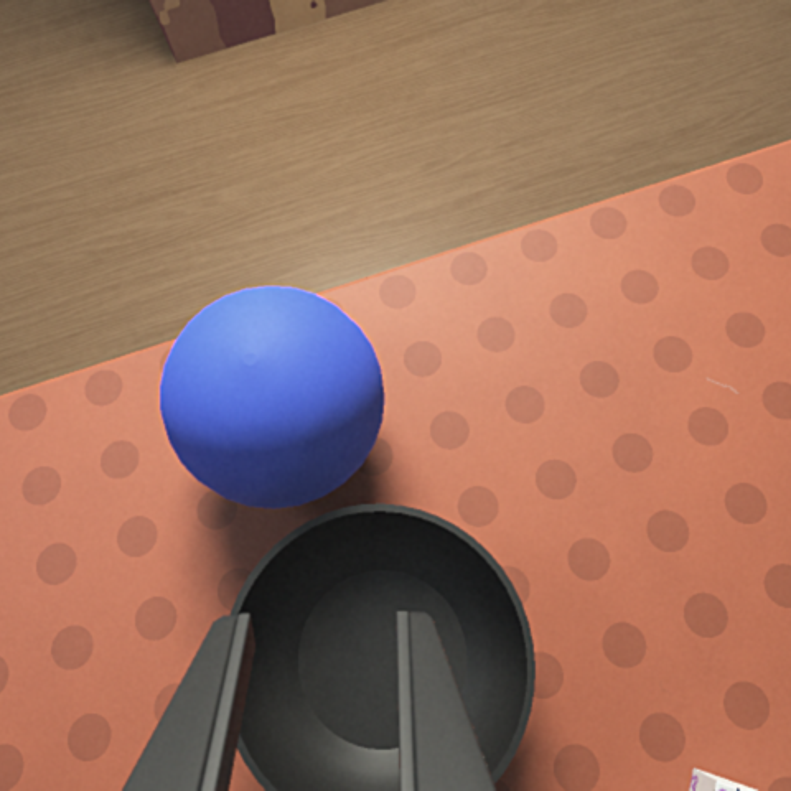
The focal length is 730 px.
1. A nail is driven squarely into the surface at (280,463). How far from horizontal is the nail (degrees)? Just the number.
39
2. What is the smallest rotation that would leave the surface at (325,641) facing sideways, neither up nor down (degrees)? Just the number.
90
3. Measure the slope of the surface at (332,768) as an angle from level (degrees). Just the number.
45
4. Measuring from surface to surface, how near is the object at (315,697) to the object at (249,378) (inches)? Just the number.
0.2
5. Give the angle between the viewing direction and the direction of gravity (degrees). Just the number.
18
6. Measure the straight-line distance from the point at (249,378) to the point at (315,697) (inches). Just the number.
4.2
